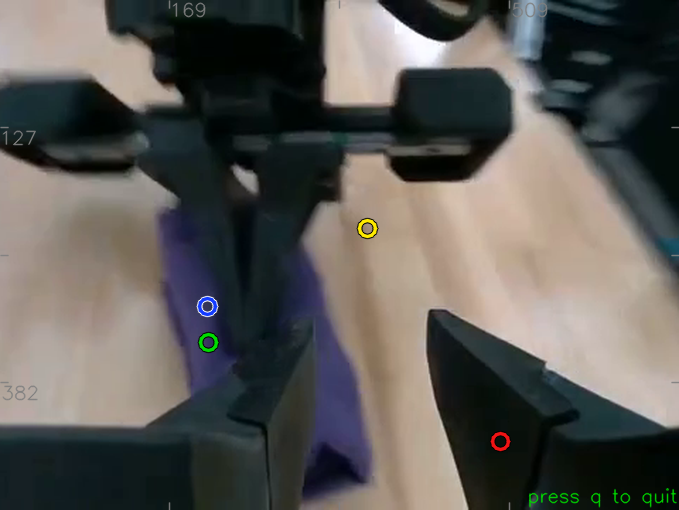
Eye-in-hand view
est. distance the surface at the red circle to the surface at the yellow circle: 20.6 cm.
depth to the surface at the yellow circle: 27.2 cm.
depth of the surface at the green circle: 16.2 cm.
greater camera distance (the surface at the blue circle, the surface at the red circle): The surface at the blue circle.
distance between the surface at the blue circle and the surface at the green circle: 1.4 cm.
